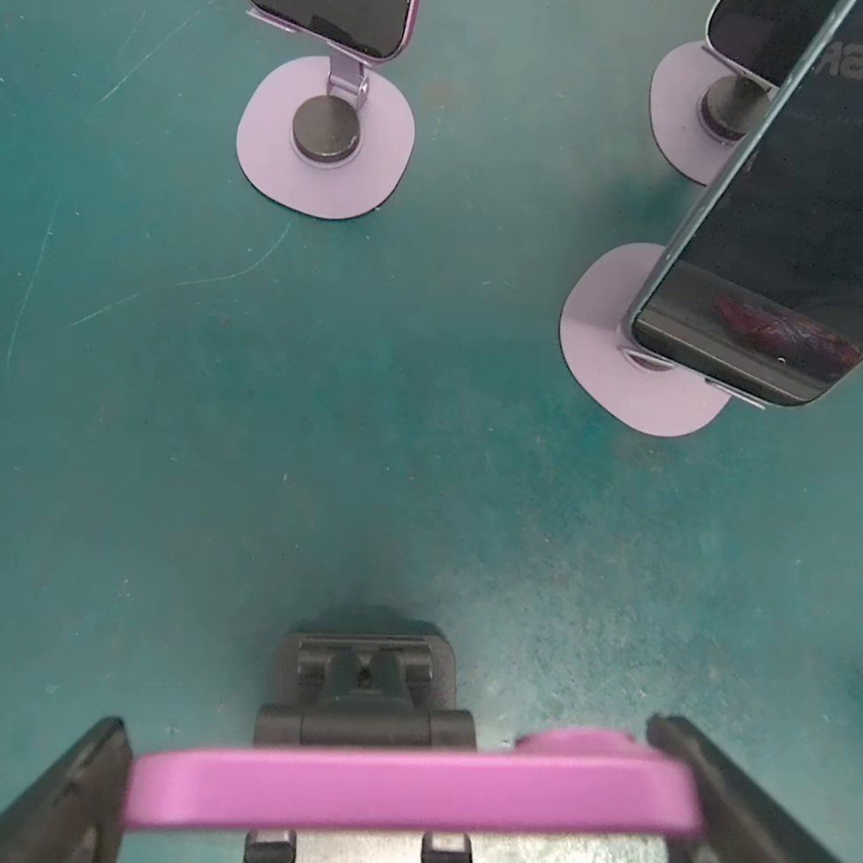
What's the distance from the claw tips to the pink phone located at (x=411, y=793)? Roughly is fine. It measures 3 cm.
